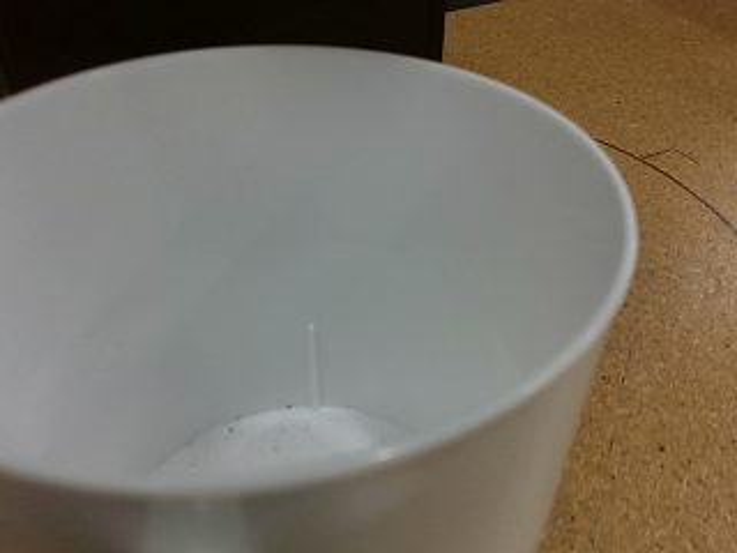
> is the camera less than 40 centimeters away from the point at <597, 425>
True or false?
true
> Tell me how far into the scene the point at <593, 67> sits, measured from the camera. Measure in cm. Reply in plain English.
Seen from the camera, the point at <593, 67> lies at a depth of 47.4 centimeters.
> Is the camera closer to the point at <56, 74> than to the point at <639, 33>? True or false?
true
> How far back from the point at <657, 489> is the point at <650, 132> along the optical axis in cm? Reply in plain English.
Subtracting the depth of the point at <657, 489> from that of the point at <650, 132> gives 17.8 centimeters.
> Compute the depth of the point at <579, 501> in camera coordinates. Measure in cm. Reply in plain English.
The distance between the lens and the point at <579, 501> is 22.8 centimeters.
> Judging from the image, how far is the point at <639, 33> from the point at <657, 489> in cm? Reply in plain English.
A string stretched from the point at <639, 33> to the point at <657, 489> would measure 39.3 centimeters.
